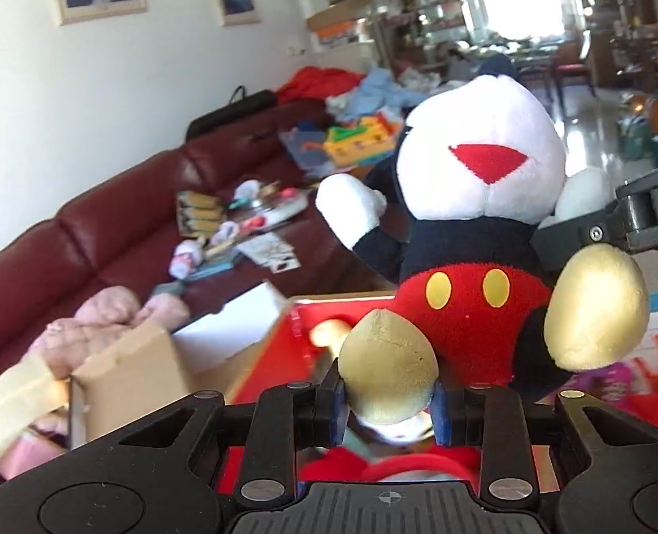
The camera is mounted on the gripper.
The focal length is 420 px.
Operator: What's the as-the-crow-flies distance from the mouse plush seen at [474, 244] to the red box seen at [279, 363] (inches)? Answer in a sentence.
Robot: The estimated distance from the red box seen at [279, 363] to the mouse plush seen at [474, 244] is 12.1 inches.
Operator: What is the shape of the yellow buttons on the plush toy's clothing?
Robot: The yellow buttons are oval.
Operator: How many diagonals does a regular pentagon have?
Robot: A regular pentagon has five diagonals.
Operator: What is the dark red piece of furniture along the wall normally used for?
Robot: Sitting or lounging.
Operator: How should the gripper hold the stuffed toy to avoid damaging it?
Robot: Gently, without pulling the seams.
